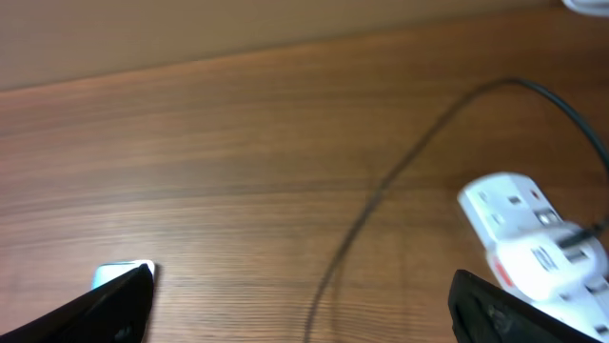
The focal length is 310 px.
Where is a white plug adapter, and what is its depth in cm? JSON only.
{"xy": [506, 206], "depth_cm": 27.3}
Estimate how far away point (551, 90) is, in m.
0.344
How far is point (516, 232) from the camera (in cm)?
26.1
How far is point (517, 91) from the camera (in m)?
0.351
